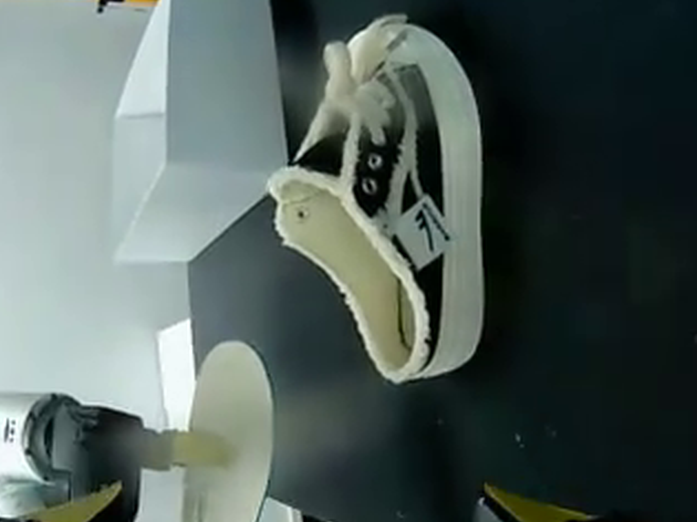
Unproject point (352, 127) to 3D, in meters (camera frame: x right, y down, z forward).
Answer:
(0.003, -0.080, 0.270)

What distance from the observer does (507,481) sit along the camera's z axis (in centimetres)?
27.0

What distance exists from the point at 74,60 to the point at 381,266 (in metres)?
1.83

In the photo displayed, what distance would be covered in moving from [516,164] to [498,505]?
0.23m

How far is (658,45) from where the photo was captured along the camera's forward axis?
0.20m

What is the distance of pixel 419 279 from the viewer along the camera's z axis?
0.28 m

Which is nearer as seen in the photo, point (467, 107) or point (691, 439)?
point (691, 439)

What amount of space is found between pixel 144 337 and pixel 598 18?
160.1 centimetres

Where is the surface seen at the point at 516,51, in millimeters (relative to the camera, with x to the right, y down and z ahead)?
(112, -142, 275)

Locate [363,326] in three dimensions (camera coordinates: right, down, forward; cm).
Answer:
(1.1, 4.4, 31.9)

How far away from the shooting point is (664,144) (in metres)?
0.20

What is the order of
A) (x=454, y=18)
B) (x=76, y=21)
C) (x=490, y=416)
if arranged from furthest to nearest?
(x=76, y=21), (x=454, y=18), (x=490, y=416)

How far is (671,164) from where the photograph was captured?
0.20 meters

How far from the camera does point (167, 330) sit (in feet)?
4.70

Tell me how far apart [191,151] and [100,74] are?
1.55 meters

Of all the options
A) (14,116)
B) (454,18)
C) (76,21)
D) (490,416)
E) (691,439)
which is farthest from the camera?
(76,21)

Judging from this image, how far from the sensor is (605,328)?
0.23m

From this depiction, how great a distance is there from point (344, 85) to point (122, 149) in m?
0.61

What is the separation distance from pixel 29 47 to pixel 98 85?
1.210ft

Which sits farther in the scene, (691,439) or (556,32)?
(556,32)

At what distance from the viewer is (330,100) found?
0.962 ft

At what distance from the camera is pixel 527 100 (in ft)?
0.89
